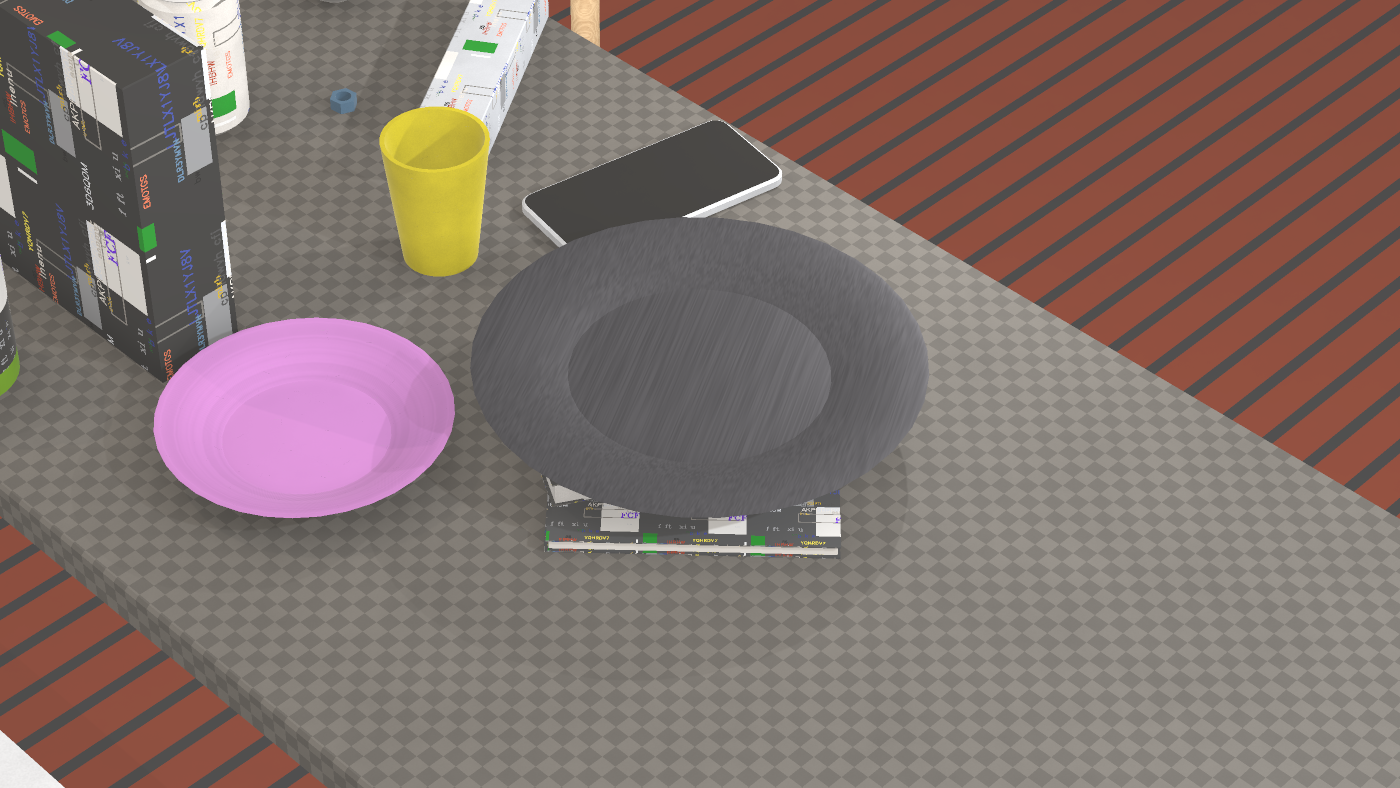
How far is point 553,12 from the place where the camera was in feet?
10.60

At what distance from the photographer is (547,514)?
1.69m

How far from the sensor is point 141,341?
69.64 inches

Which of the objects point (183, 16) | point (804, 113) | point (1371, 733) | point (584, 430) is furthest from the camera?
point (804, 113)

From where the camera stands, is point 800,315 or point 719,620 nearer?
point 719,620

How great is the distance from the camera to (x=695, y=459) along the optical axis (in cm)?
168.9

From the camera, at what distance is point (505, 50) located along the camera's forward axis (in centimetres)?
197.5

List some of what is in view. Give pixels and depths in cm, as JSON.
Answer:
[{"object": "nut", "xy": [343, 101], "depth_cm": 197.8}, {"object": "cup", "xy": [437, 186], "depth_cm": 179.8}]

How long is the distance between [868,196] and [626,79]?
1002 millimetres

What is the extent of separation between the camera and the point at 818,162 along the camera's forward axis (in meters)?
3.04

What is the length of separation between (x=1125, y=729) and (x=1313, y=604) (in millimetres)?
149

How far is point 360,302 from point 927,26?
4.919 ft

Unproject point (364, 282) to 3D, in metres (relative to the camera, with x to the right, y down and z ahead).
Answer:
(-0.209, -0.070, 1.850)

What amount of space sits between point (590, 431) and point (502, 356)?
78 mm

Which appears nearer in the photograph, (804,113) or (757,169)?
(757,169)

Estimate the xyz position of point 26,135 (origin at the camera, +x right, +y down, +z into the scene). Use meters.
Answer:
(-0.397, -0.152, 1.747)

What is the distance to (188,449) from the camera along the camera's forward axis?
1.71 metres

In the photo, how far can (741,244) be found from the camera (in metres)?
1.82
